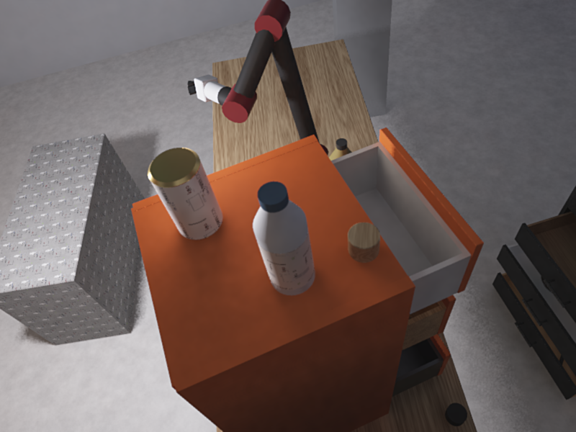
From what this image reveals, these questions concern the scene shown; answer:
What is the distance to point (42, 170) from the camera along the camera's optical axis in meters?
2.146

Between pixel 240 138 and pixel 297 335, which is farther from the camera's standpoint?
pixel 240 138

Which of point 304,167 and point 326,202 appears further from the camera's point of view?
point 304,167

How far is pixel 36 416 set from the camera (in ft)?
6.522

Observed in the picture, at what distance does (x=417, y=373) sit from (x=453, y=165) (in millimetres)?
1807

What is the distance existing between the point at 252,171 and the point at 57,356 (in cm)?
195.8

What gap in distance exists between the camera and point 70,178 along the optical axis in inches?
82.08

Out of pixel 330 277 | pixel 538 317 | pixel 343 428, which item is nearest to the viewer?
pixel 330 277

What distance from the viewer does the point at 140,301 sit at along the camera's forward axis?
227.2 centimetres

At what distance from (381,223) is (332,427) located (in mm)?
459

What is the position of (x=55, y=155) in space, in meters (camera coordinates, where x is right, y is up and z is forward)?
(-1.157, 0.302, 2.202)

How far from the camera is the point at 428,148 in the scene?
2638 millimetres

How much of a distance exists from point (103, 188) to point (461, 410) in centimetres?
180.5

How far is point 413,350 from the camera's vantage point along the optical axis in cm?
111.1

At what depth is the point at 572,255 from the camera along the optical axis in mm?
1681

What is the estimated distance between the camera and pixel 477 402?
1788 mm

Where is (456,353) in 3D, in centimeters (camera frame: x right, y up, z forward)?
(72.6, -59.2, 191.5)
